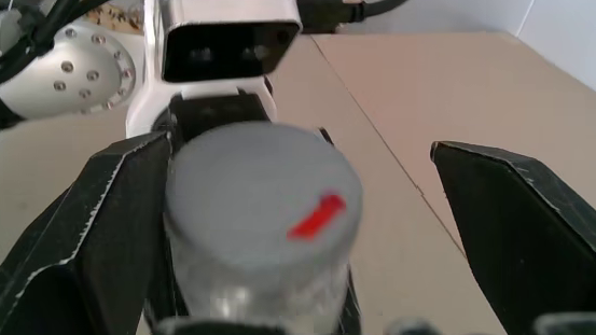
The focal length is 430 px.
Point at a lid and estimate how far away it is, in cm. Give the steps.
Location: (263, 195)
Opposite edges: (166, 191), (362, 205)
Apparent size = √((362 − 166)² + (205 − 191)²) = 196 px
Real size ≈ 4.5 cm
Depth = focal length × real size ÷ apparent size = 430 × 4.5 ÷ 196 = 9.9 cm
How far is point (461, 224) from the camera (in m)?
0.091
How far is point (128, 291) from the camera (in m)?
0.070
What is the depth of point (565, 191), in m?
0.068
